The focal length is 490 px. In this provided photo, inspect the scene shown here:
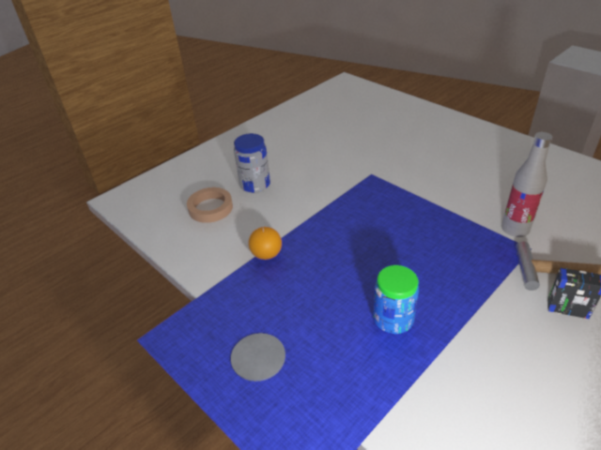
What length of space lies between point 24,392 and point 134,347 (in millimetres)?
340

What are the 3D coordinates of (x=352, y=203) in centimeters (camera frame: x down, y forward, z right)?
(-5.1, 117.1, 12.4)

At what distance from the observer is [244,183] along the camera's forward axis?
1206mm

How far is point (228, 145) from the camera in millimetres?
1402

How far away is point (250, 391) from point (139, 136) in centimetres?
177.4

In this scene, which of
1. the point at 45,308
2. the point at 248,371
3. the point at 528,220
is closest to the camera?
the point at 248,371

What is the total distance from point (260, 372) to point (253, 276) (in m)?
0.231

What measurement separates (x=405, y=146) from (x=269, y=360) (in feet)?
2.462

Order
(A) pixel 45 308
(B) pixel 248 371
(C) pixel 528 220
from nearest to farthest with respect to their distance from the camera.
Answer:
(B) pixel 248 371
(C) pixel 528 220
(A) pixel 45 308

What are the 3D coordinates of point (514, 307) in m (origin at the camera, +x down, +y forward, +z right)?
(0.154, 0.913, 0.396)

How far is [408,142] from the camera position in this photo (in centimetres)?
136.4

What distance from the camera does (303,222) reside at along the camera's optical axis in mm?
1129

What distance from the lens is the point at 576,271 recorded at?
0.858 meters

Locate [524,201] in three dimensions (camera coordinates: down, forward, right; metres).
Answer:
(-0.049, 0.994, 0.452)

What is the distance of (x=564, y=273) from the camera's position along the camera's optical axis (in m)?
0.856

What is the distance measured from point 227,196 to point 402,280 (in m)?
0.517

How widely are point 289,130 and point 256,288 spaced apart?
0.615m

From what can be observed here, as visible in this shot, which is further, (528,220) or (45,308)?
(45,308)

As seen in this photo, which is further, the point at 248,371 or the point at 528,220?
the point at 528,220

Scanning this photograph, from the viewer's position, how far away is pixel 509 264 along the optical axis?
995 millimetres

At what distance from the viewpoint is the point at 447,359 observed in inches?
33.03

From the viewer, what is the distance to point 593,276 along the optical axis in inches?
33.37
